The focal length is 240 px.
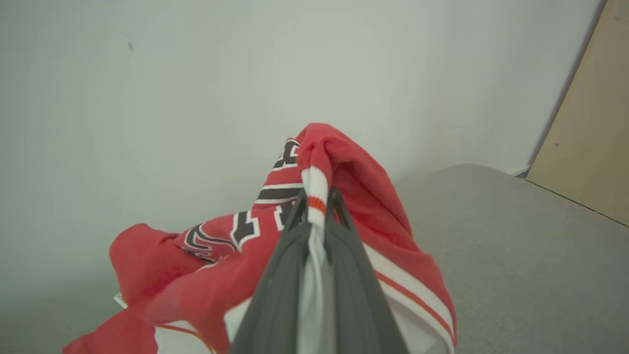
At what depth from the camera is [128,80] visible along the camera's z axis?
0.311 metres

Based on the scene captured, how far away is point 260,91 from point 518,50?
0.785 m

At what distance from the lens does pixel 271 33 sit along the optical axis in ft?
1.202

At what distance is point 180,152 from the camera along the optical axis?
37.9cm

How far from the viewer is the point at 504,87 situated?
0.710 meters

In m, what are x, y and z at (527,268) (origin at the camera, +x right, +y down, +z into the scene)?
(0.288, 0.108, 0.310)

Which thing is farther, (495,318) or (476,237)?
(476,237)

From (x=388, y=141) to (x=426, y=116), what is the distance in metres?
0.129

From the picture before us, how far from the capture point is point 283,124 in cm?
43.8

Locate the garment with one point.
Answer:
[378, 216]

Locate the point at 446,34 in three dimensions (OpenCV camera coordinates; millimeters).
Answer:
(300, -350, 525)

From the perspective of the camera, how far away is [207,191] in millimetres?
427

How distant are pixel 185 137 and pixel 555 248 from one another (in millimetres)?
602

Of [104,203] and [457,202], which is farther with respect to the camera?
[457,202]

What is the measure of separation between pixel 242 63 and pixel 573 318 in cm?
54.2

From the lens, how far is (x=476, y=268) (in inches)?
12.01

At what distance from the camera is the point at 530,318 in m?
0.247
